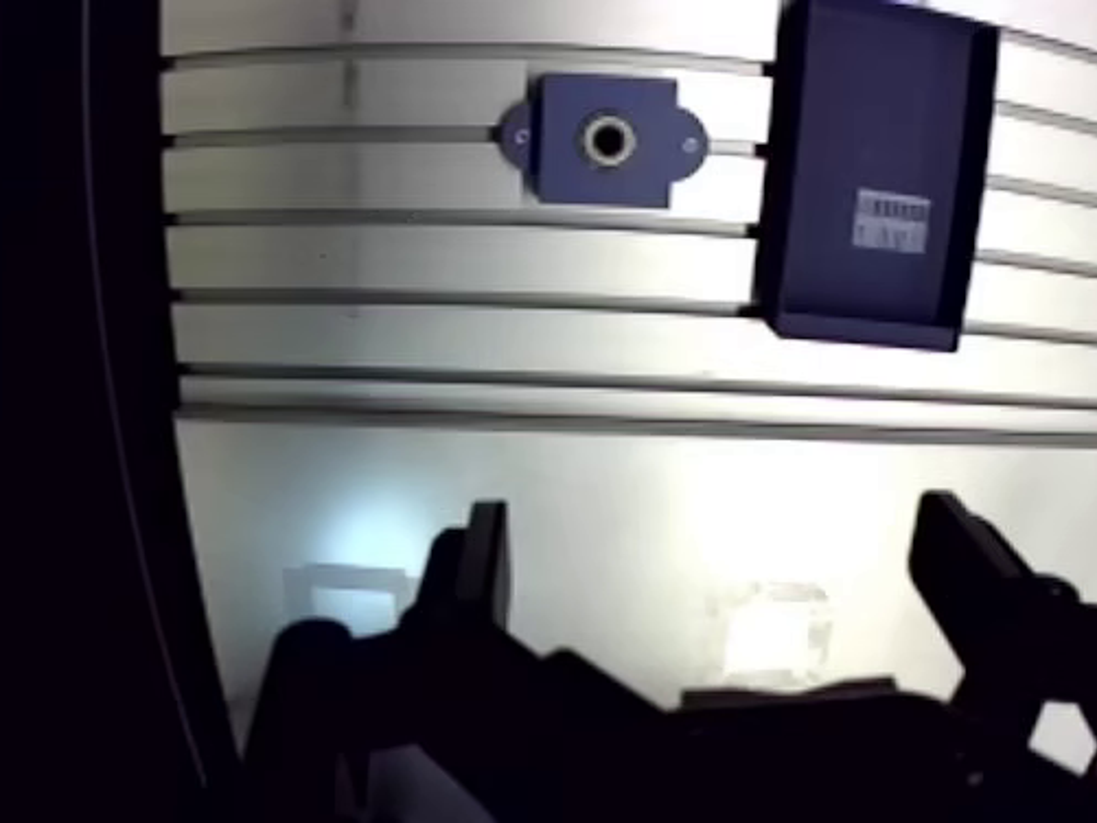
**Roughly where is the blue-grey housing relative to the camera, in cm? Use x right, y up, z forward for the axes and give x, y, z.**
(-0.3, 15.4, 44.6)

**Give the white label's coordinates in the camera frame, in cm, with axes x right, y up, z forward.**
(20.3, 12.5, 48.2)

